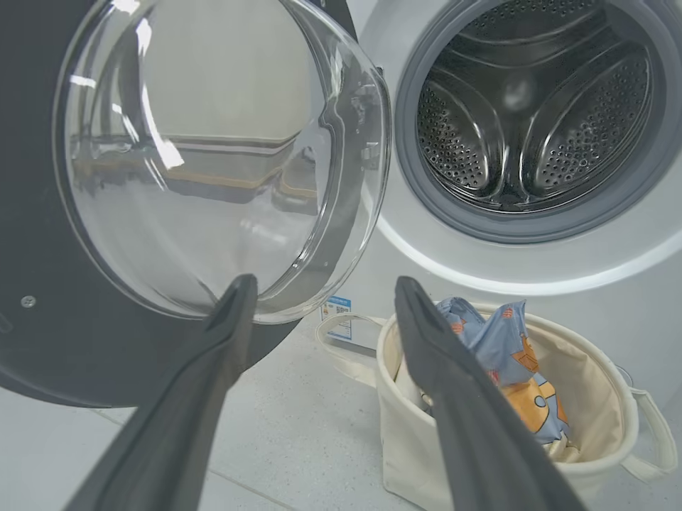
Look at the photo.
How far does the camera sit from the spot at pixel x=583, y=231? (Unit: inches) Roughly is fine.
19 inches

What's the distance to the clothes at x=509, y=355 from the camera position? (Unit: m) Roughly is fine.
0.44 metres

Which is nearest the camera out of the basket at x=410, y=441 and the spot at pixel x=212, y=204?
the spot at pixel x=212, y=204

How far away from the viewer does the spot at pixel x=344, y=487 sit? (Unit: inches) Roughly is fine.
21 inches

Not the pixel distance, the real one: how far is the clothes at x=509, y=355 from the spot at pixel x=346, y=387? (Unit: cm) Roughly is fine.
35 centimetres

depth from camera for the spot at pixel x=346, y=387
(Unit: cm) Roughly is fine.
69 centimetres

